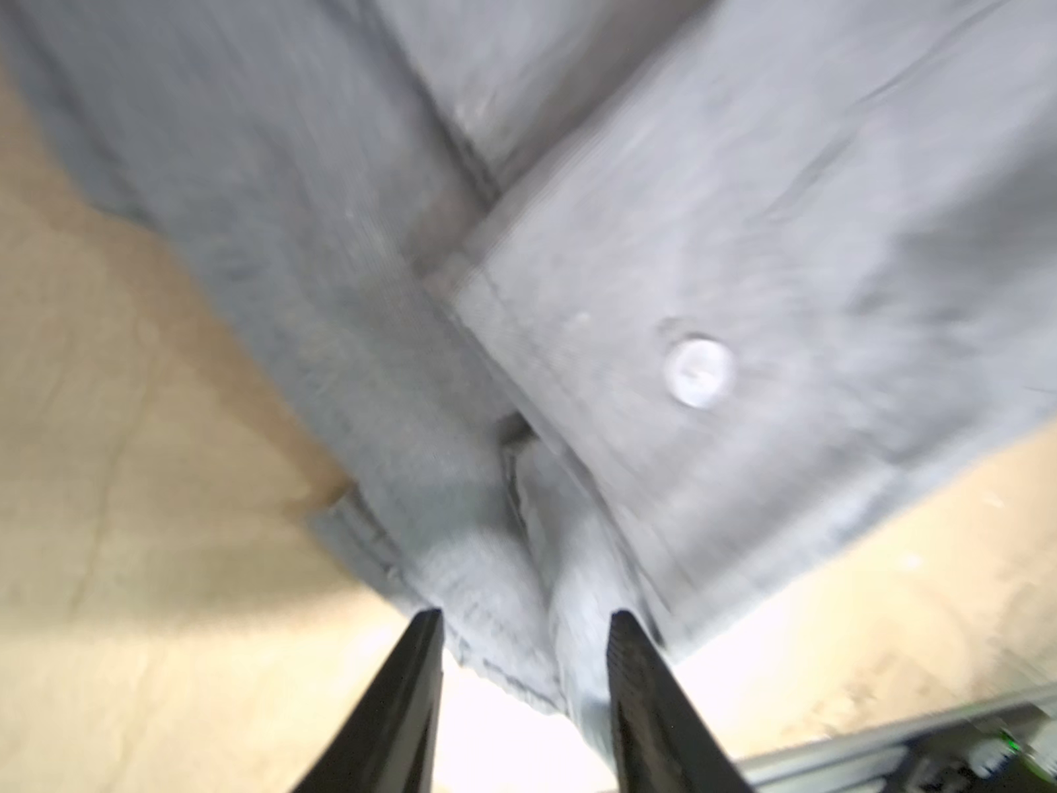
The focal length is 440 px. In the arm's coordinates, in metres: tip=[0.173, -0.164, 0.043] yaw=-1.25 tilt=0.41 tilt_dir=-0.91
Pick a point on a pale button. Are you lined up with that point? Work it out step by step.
Pale button: pixel (696, 367)
Going straight down, the gripper lands at: (488, 572)
Offset right in the image ≈ 0.047 m
Offset up in the image ≈ 0.049 m
Image right, in the arm's axes = (cos(yaw), sin(yaw)) = (cos(-1.25), sin(-1.25)) = (0.315, -0.949)
Image up, in the arm's axes = (-sin(yaw), cos(yaw)) = (0.949, 0.315)
Move = offset right * image right + offset up * image up = 0.047 * (0.315, -0.949) + 0.049 * (0.949, 0.315) = (0.061, -0.029) m
Goal = tip + move = (0.173, -0.164) + (0.061, -0.029) = (0.234, -0.193) m
Length of the move = sqrt(0.061^2 + (-0.029)^2) = 0.068 m
Lined up (within 0.02 m)? 0.068 >= 0.02, so no
